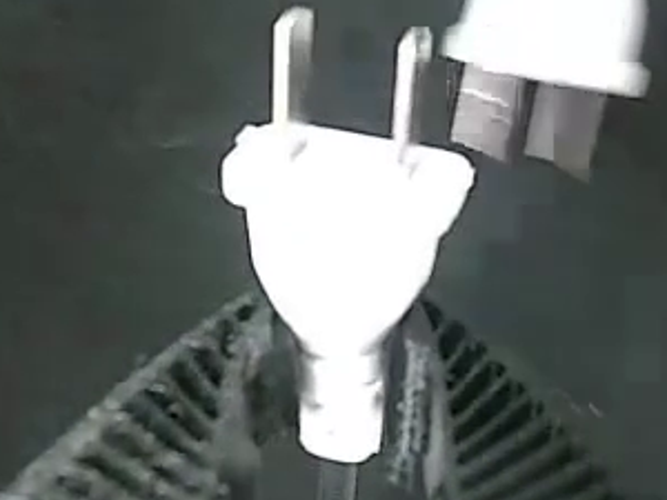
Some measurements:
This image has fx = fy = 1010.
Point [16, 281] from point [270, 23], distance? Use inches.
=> 2.8 in.
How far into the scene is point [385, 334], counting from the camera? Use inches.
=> 4.7 in.
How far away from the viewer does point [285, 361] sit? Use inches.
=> 4.8 in.
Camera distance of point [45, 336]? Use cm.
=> 20.1 cm.
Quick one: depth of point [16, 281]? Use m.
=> 0.197 m.
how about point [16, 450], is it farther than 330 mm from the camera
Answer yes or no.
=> No.
